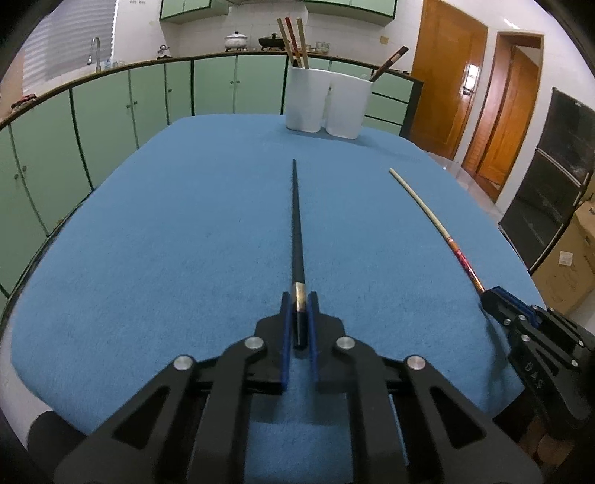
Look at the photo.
Question: Guess how far the surface at (x=271, y=82) is from the lens.
Answer: 164.8 centimetres

Question: Locate the white two-compartment holder and estimate the distance from the camera (centimeters). It may not be in the frame, in which case answer "skip".
Answer: (x=327, y=104), 35.7 centimetres

Question: The black chopstick at pixel (x=296, y=220) — depth? It may not be in the frame, in which case answer "skip".
Answer: 18.9 centimetres

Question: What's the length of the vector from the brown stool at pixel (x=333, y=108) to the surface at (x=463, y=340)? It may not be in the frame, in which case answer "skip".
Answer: skip

Question: Where in the image do you see a blue table, and how far from the camera (in centimeters)? It may not be in the frame, in which case answer "skip".
Answer: (x=167, y=223), 17.3 centimetres

